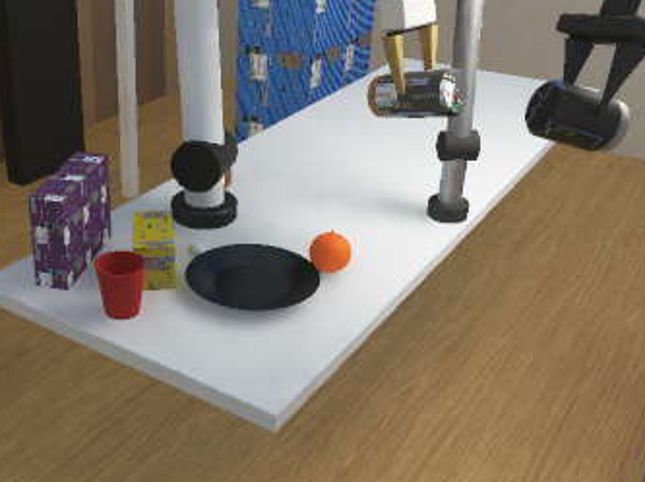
How far into the scene is the jar near (419, 95), counting from the camera?
=> 1.38 m
Tell me how far into the scene the plate near (252, 277) sits, measured from the camera.
=> 1.41 m
I'd like the distance from the camera to the box near (70, 219).
=> 1.30 m
Work out how far the spot at pixel (153, 246) is from the camera's viewpoint.
=> 1.32 m
Which is the more faraway one, the spot at pixel (252, 148) or the spot at pixel (456, 202)?
=> The spot at pixel (252, 148)
Determine whether the spot at pixel (146, 283) is located at a distance greater than 2.8 m from the camera. Yes or no?
=> No
